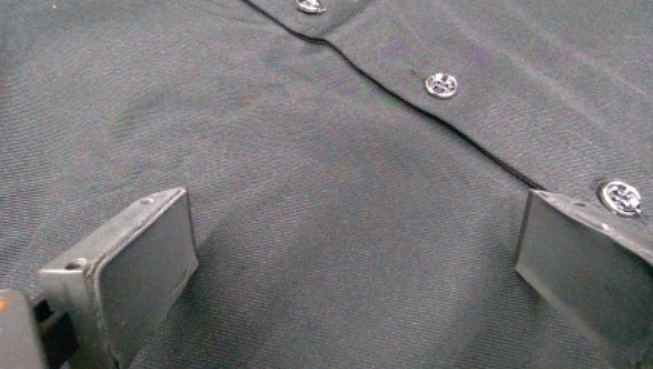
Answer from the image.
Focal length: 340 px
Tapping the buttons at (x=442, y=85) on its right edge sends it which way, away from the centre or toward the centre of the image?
toward the centre
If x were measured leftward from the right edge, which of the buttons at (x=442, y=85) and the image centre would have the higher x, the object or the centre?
the centre
